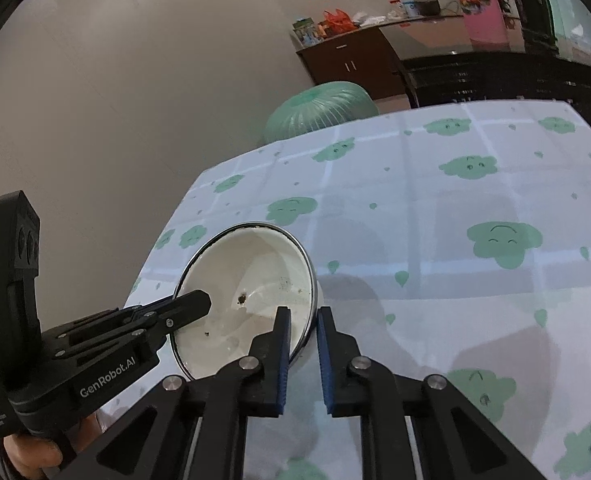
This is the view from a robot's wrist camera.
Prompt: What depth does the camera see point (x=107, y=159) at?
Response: 57.5 cm

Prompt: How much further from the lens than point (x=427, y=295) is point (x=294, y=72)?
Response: 161.2 cm

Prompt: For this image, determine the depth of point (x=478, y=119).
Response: 23.7 cm

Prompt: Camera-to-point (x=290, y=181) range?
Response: 34.1 cm

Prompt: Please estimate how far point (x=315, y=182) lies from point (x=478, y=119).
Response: 24.6 cm

